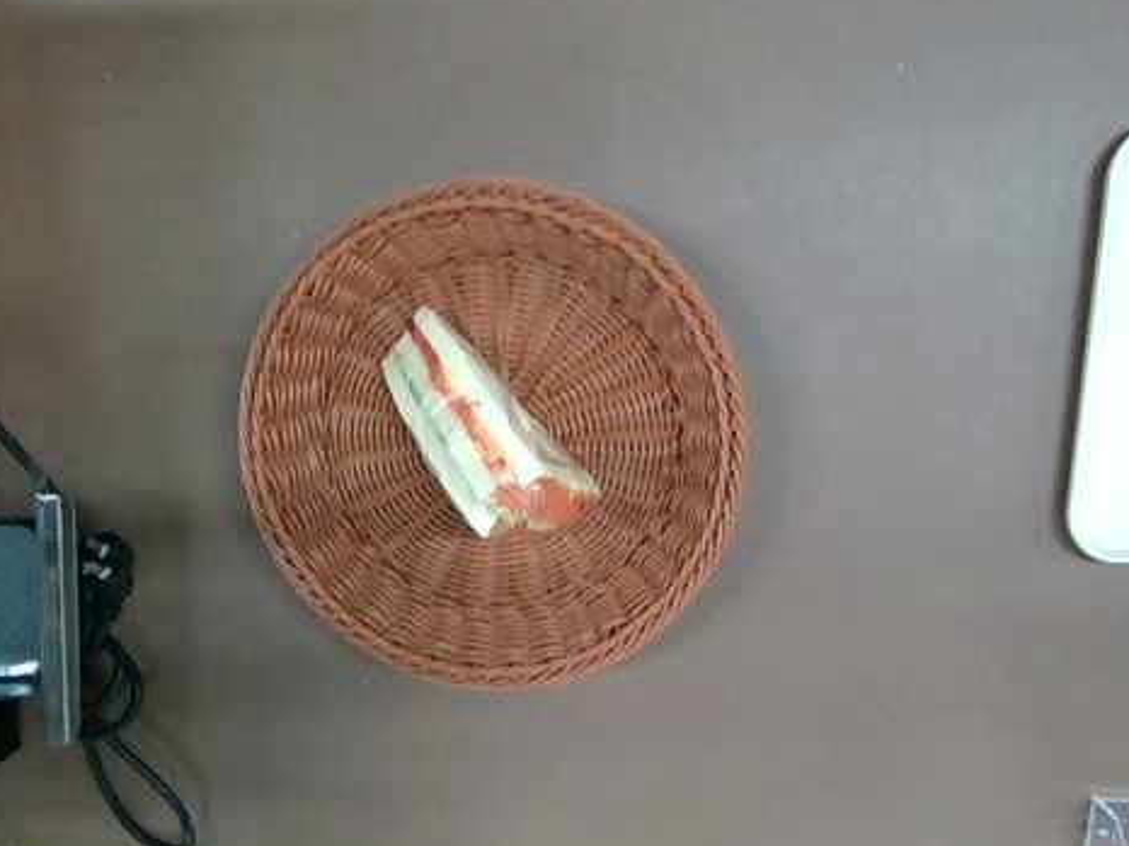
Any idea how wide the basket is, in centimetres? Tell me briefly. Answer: For the basket, the width is 29.2 cm.
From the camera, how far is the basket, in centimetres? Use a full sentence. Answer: By my estimate, the basket is 57.7 cm from the camera.
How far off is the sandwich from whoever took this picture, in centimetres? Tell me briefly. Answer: Measured from the camera, the sandwich is 48.9 cm away.
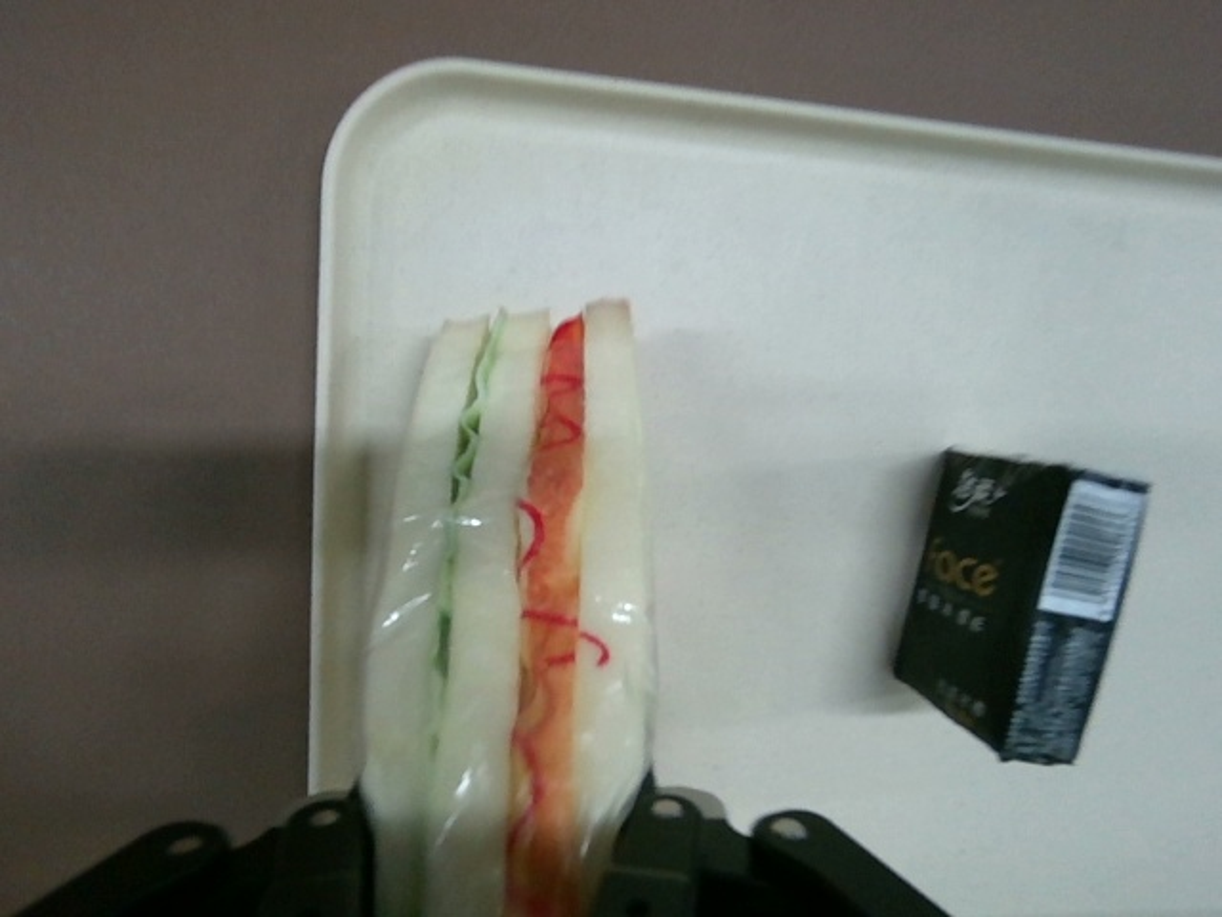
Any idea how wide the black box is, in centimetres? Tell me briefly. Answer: For the black box, the width is 5.8 cm.
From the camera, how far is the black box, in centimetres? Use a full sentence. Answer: By my estimate, the black box is 18.0 cm from the camera.
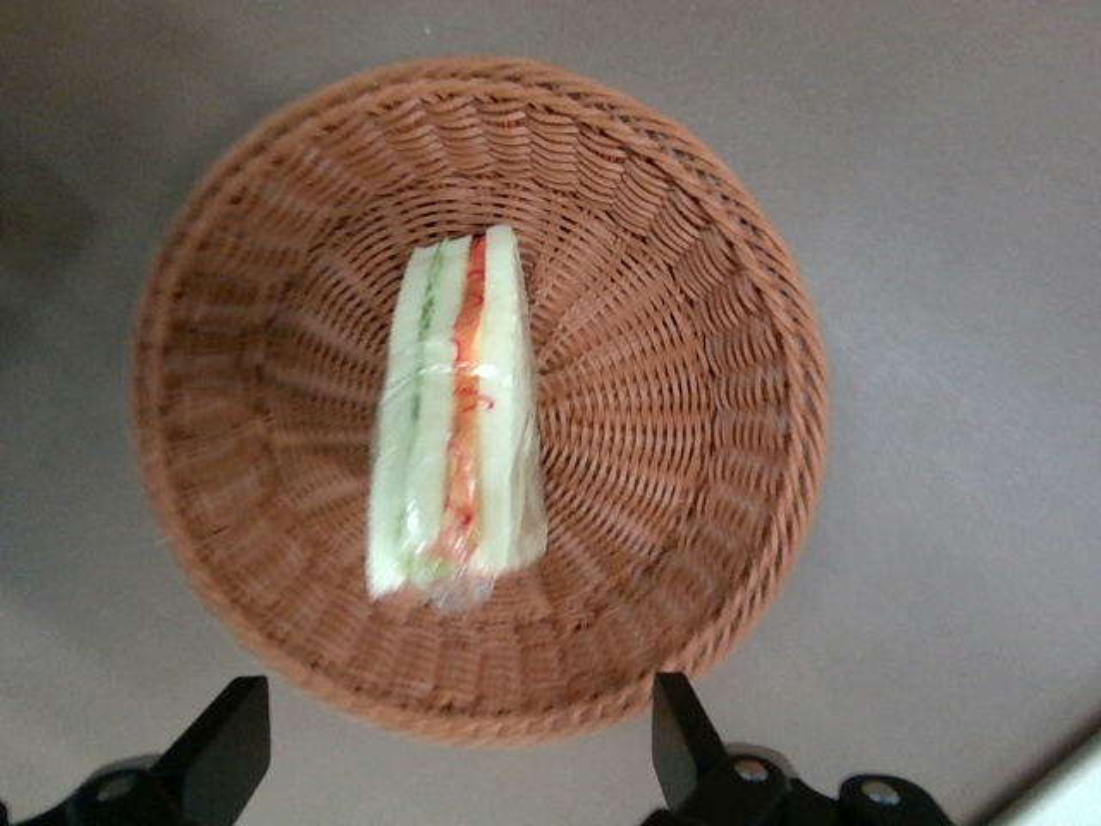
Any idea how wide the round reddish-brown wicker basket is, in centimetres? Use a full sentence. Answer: For the round reddish-brown wicker basket, the width is 28.8 cm.
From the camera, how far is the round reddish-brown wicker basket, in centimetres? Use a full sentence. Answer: By my estimate, the round reddish-brown wicker basket is 27.8 cm from the camera.
